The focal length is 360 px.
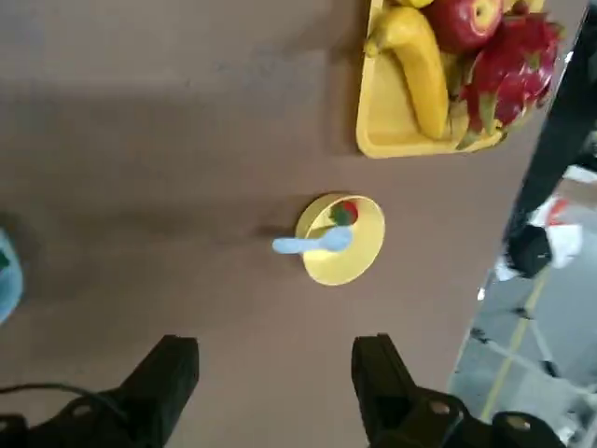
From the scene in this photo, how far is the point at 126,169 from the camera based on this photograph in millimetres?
339

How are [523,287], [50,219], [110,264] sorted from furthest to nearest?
[523,287] > [110,264] > [50,219]

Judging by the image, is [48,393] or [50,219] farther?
[48,393]

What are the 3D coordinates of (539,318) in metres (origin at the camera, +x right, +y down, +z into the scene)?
(1.883, 0.719, 2.827)

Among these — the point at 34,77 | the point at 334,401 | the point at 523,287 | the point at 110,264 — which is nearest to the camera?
the point at 34,77

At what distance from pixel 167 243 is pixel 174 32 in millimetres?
205

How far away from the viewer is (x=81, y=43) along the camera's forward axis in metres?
0.29

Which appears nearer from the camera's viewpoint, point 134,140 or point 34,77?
point 34,77

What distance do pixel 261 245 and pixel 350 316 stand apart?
220 mm

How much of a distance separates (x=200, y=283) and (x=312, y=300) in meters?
0.17

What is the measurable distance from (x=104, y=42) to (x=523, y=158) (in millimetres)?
634

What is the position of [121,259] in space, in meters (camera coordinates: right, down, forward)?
(-0.186, 0.033, 0.371)

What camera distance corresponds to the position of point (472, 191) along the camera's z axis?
1.936 feet

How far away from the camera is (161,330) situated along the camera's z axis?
0.43 meters

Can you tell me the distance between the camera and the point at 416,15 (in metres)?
0.35

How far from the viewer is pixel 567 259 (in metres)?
2.33

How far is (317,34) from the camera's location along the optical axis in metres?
0.37

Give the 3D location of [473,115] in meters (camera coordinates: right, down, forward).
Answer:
(0.211, -0.138, 0.439)

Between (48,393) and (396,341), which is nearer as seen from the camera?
(48,393)

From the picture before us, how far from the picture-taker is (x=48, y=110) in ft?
0.97

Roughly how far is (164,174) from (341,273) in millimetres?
248

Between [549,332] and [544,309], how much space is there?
37.9cm

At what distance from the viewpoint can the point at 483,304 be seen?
2362 millimetres
